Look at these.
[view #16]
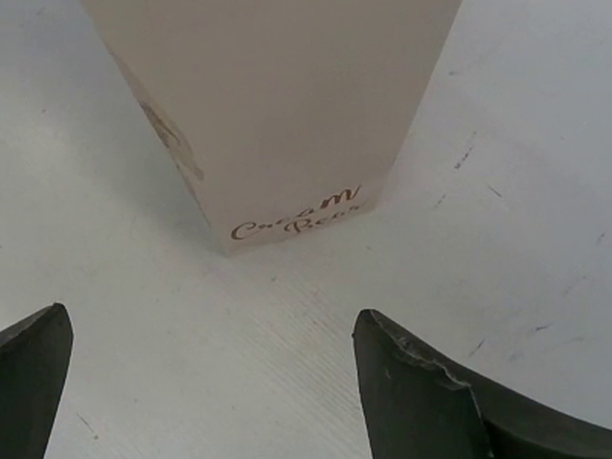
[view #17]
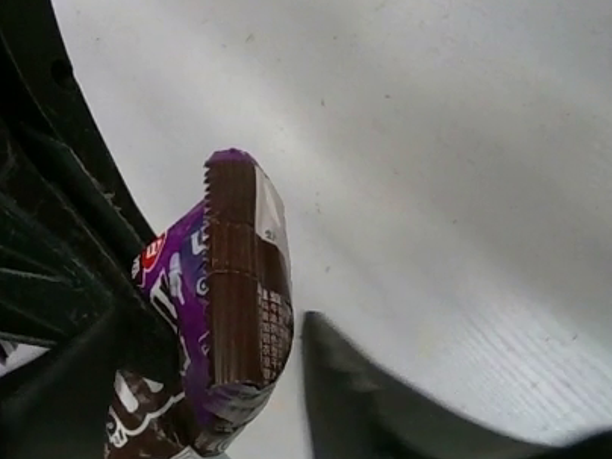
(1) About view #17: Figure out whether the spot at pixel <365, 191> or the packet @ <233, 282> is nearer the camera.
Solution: The packet @ <233, 282>
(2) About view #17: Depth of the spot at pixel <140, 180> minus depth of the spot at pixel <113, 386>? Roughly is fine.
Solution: 28 centimeters
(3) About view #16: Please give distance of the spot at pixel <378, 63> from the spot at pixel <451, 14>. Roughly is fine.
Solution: 3 centimeters
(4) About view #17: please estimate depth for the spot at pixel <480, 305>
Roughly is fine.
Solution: 28 centimeters
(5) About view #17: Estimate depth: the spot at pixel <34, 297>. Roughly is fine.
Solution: 16 centimeters
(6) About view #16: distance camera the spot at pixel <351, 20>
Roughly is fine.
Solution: 21 centimeters
